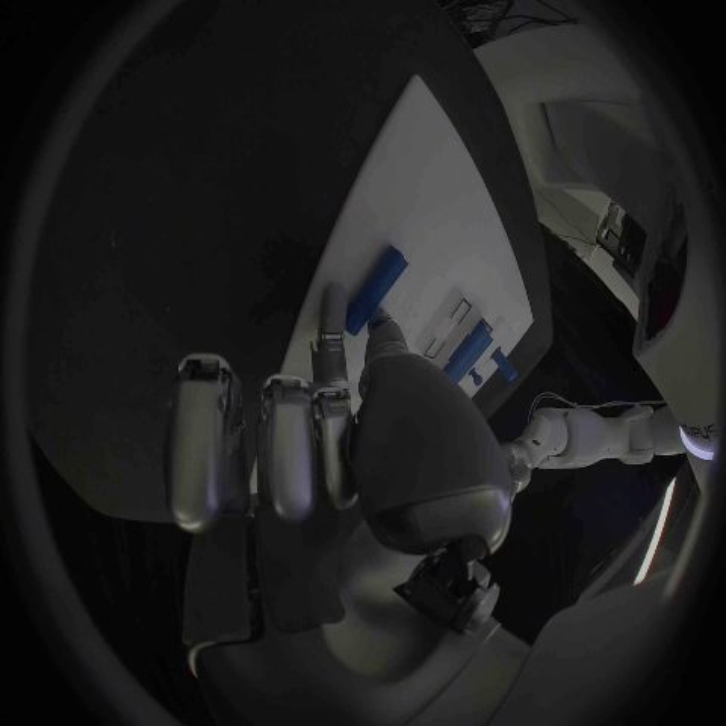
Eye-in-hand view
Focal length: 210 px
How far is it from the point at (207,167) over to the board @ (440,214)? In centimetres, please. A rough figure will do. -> About 14 cm.
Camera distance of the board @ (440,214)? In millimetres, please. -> It's 115 mm away.
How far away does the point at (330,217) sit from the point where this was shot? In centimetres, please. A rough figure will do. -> The point at (330,217) sits about 10 cm away.
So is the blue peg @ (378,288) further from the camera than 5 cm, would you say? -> yes
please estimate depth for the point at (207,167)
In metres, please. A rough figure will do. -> I'd say 0.06 m.
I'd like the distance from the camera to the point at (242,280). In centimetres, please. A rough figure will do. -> Roughly 10 cm.
